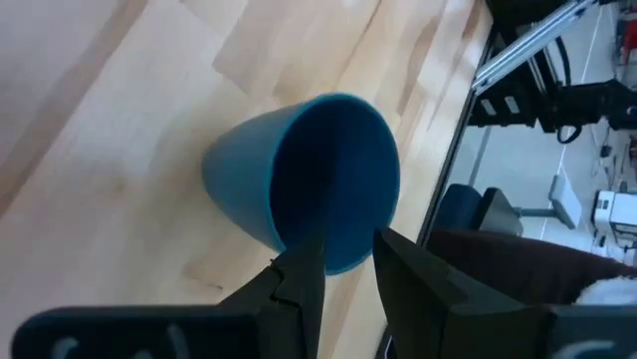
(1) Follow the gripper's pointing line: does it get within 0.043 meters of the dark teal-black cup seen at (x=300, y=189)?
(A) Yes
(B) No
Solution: (A) Yes
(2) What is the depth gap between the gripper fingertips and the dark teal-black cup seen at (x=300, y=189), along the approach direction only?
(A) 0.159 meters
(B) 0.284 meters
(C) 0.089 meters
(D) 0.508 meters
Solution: (C) 0.089 meters
